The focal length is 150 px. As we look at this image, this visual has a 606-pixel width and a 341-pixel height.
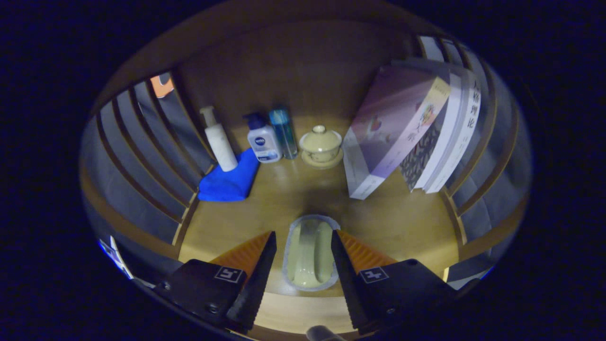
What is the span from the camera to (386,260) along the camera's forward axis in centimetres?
7.6

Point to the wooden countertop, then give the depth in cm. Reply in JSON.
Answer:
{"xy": [402, 223], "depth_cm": 19.9}

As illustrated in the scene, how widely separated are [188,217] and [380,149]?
15.55 inches

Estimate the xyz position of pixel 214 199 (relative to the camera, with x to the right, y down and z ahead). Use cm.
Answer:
(-20.2, 6.6, 28.1)

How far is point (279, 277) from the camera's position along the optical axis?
166mm

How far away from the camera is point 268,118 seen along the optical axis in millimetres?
298

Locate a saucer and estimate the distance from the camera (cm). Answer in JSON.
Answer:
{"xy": [323, 165], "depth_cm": 30.4}

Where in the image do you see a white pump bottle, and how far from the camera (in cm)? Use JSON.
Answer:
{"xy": [220, 141], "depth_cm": 29.6}

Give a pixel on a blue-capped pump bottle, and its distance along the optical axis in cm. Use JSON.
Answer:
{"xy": [262, 140], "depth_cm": 29.7}

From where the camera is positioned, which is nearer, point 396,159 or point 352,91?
point 396,159

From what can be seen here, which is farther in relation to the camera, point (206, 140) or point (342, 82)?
point (206, 140)

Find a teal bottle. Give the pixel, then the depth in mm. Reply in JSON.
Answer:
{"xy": [284, 130], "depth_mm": 289}

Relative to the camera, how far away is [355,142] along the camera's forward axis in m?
0.27

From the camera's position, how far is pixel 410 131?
0.14 meters

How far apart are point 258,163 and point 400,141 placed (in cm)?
30.2

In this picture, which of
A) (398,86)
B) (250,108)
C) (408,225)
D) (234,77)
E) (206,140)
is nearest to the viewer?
(398,86)

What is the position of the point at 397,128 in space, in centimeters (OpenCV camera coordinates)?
(11.1, -6.2, 15.5)

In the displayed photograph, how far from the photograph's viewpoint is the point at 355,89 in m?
0.24

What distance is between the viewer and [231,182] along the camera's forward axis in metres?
0.29

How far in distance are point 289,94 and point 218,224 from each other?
0.32m

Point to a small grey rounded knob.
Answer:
(318,334)

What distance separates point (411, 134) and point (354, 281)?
0.576 feet

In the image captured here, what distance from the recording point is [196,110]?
265 mm
